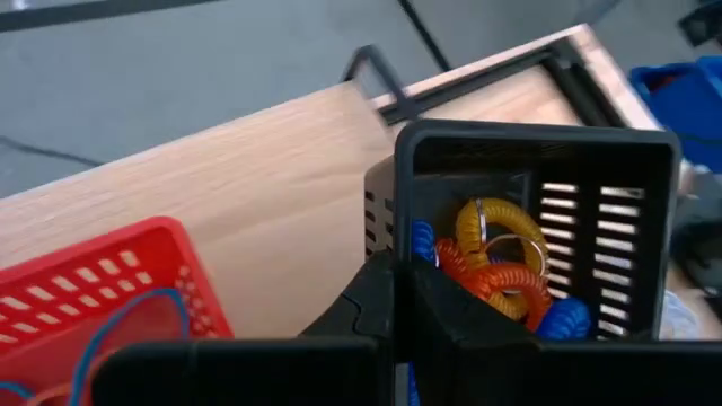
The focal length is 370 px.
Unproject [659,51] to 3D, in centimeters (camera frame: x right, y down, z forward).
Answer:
(191.0, -100.5, 233.7)

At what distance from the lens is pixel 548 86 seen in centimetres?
59.1

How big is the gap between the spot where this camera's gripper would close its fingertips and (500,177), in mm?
87

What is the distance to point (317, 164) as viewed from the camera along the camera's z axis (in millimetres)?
232

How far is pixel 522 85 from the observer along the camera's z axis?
570mm

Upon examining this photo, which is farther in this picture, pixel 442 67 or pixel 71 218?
pixel 442 67

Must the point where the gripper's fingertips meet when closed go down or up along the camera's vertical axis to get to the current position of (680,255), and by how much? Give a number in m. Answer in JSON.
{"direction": "down", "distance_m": 0.053}

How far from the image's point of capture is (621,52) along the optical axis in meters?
2.180

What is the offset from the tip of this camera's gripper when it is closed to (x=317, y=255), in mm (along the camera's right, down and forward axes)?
(-37, 9, 103)

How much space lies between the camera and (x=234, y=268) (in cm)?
19.5

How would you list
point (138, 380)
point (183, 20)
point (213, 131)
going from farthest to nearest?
point (183, 20)
point (213, 131)
point (138, 380)

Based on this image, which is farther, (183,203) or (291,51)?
(291,51)

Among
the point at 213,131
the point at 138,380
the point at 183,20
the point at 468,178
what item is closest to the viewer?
the point at 138,380

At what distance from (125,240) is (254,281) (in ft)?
0.240

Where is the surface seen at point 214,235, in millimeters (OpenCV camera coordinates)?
(-81, 15, 197)

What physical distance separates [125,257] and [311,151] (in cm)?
12.1

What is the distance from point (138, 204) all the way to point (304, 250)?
0.090 meters

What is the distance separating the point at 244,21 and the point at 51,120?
71.3 centimetres

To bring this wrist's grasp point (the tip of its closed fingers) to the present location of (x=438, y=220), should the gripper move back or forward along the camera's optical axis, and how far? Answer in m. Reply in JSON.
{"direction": "forward", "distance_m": 0.051}

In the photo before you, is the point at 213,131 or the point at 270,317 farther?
the point at 213,131

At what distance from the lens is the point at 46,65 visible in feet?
3.519

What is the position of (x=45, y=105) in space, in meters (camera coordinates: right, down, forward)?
(-0.917, -0.292, 1.041)

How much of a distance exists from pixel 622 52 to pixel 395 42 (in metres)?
1.532

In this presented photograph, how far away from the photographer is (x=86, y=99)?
108.2 cm

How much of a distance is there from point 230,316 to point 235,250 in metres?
0.034

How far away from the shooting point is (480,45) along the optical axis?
1.853 metres

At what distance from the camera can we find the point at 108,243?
0.431 ft
